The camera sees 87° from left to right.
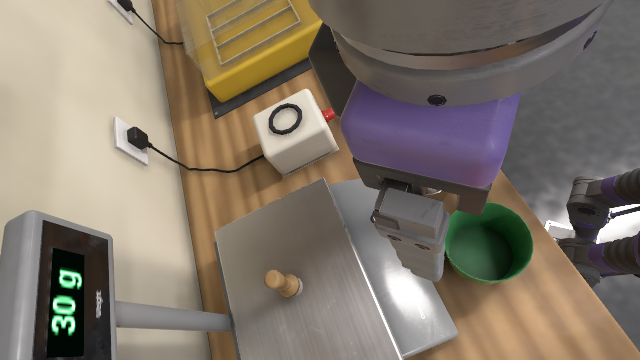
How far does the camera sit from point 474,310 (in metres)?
0.545

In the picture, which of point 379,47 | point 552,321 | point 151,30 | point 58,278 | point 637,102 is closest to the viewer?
point 379,47

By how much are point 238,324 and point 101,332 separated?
0.239 meters

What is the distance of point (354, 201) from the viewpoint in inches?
23.79

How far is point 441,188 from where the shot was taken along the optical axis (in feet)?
0.313

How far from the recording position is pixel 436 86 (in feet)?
0.234

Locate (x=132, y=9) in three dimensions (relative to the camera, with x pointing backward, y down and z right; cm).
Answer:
(-100.1, -50.0, -55.0)

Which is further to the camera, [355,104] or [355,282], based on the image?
[355,282]

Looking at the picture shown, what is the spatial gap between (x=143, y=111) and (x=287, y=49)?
385 millimetres

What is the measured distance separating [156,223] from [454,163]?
0.707 m

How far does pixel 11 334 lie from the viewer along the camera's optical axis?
0.884 feet

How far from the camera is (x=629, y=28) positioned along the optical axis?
158.3cm

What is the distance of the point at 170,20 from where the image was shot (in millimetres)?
1166

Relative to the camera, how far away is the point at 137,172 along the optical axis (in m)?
0.701

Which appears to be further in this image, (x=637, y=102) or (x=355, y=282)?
(x=637, y=102)

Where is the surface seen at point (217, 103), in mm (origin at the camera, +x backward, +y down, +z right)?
(-917, -206, -275)

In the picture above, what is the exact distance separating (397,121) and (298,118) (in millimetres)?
609

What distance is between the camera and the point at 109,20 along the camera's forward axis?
89.2cm

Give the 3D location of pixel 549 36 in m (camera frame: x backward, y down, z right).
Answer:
(-0.061, -0.026, 0.041)

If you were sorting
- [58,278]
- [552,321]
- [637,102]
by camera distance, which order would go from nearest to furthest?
[58,278]
[552,321]
[637,102]

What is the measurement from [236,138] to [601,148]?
1478 mm

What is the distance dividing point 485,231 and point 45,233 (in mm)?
607

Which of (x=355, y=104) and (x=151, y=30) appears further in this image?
(x=151, y=30)
